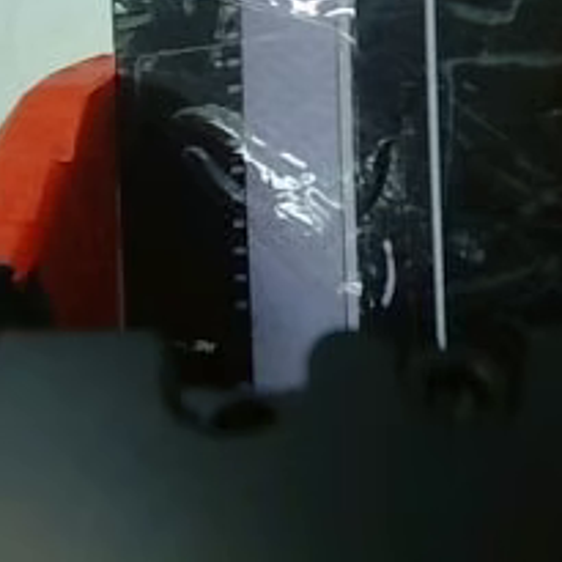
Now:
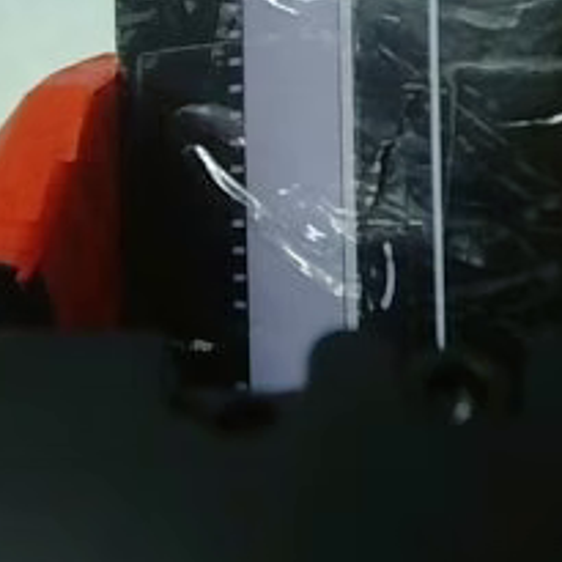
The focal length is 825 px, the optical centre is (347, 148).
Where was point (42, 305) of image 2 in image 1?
on the gripper
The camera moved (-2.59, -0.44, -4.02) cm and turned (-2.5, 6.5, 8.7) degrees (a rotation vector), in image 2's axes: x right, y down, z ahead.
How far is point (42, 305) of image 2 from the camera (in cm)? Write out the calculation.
In image 1: it moves with the camera, so can't triangulate
Depth ≈ 8.5 cm
